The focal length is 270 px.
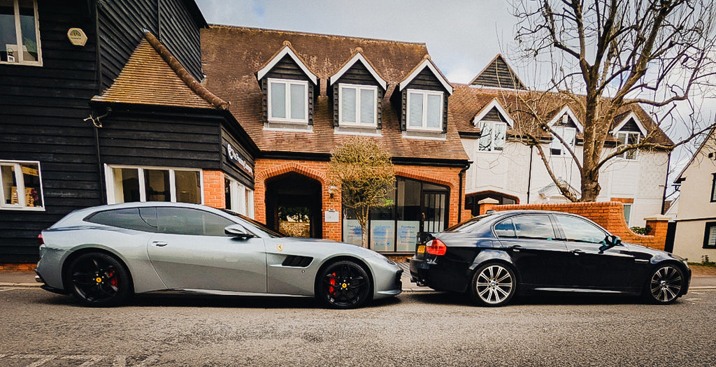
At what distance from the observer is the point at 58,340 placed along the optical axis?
2.53 m

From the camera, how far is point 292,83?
934 cm

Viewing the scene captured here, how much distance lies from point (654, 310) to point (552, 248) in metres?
1.53

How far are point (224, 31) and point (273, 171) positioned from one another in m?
8.45

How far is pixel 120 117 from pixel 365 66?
7.09m

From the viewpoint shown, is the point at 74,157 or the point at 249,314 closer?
the point at 249,314

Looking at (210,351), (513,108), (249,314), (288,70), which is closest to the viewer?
(210,351)

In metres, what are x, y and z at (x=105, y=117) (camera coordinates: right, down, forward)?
(-5.39, -1.42, 5.79)

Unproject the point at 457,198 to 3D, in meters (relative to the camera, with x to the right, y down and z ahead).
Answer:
(3.60, 0.56, 9.81)

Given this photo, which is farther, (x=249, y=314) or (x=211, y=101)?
(x=211, y=101)

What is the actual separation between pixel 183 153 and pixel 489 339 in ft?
21.7

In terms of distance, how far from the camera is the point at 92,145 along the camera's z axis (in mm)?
5832

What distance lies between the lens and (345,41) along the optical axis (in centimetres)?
1301

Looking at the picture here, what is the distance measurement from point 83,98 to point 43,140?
1212mm

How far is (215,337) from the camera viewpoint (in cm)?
263

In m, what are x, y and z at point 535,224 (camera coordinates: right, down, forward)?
(2.80, 0.65, 4.27)

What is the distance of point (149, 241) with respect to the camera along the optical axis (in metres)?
3.50

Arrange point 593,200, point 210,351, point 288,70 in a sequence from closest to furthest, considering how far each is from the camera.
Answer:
point 210,351, point 593,200, point 288,70

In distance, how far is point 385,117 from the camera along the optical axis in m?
10.3

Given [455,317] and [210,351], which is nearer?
[210,351]

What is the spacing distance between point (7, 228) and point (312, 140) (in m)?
7.27

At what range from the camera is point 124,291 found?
3463mm

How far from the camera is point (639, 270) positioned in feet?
13.6
